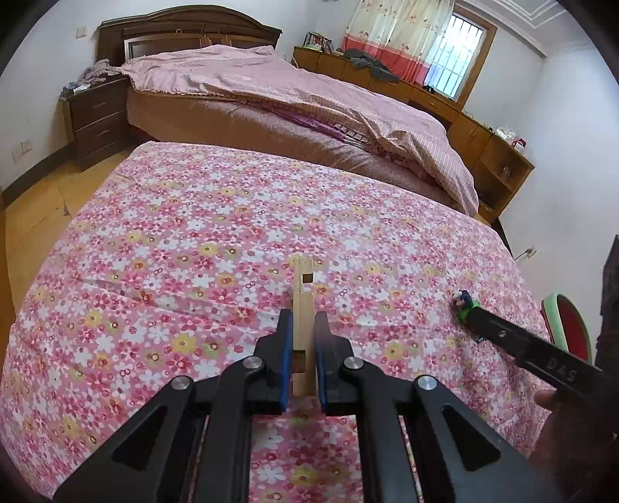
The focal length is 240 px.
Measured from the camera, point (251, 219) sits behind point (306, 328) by 3 inches.
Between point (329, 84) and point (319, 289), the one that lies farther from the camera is point (329, 84).
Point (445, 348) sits 6 inches from the camera.
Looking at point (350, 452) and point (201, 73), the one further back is point (201, 73).
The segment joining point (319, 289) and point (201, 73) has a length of 52 inches.
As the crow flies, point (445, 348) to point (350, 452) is 4 inches.
